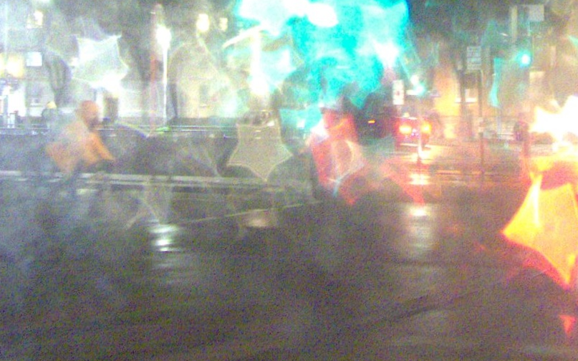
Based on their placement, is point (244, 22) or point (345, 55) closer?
point (345, 55)

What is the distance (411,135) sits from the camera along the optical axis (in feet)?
115

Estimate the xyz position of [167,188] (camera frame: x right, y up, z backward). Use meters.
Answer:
(-2.31, -0.13, -13.27)

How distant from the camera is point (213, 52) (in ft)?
190

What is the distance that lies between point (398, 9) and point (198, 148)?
25.1 ft

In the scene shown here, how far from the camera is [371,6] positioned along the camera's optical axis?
21.4ft

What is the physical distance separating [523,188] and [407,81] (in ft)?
111

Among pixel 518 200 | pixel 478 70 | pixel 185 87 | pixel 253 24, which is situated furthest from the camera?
pixel 185 87

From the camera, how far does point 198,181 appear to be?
13.2 meters

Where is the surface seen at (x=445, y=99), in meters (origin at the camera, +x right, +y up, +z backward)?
(8.34, 4.24, -39.15)

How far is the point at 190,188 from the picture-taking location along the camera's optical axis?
13.2 m

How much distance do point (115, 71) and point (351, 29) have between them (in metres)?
52.2

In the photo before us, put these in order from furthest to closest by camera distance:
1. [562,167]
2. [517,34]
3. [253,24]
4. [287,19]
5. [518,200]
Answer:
1. [253,24]
2. [517,34]
3. [518,200]
4. [287,19]
5. [562,167]

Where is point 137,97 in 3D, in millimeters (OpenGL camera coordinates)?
(-12345, 6469, -56133)

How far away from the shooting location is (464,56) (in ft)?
68.5

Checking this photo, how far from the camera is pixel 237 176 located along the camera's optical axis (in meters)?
13.6

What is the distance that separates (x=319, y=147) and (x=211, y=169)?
7066 millimetres

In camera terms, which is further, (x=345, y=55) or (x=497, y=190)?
(x=497, y=190)

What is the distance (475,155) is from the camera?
2106 centimetres

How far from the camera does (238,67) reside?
61.5 metres

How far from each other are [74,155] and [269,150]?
5.51 meters

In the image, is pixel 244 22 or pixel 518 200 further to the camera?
pixel 244 22

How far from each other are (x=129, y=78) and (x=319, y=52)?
51.5m
